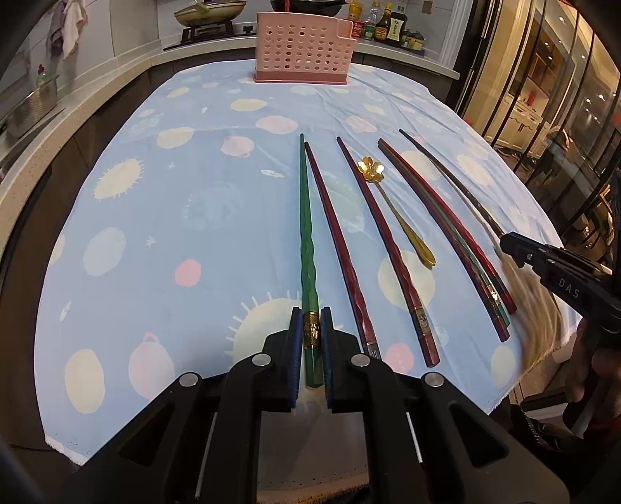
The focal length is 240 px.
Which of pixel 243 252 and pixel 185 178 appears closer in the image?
pixel 243 252

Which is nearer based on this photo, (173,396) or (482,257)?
(173,396)

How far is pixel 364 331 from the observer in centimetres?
13.2

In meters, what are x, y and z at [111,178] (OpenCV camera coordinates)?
(-0.218, -0.081, 0.184)

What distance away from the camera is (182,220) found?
0.16 meters

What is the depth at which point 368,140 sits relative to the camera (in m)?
0.26

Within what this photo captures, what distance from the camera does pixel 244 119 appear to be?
0.26m

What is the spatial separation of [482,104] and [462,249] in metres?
2.25

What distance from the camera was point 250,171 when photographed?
198mm

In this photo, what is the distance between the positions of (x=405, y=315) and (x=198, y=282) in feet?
0.44

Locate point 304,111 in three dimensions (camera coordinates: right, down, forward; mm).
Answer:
(-9, -190, 282)

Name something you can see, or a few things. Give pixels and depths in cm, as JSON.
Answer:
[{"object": "green chopstick", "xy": [306, 232], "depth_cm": 16.3}, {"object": "pink perforated utensil holder", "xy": [305, 48], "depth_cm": 31.2}, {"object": "blue spotted tablecloth", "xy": [155, 216], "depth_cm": 16.1}, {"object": "gold flower-headed spoon", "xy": [418, 244], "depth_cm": 17.2}]

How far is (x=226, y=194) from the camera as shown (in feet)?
0.59

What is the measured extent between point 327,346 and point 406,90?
60.4 cm

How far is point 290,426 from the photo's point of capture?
0.10m

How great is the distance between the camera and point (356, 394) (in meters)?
0.06

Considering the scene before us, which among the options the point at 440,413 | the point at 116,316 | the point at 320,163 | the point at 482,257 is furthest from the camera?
the point at 320,163

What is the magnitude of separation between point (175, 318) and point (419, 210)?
0.684 ft
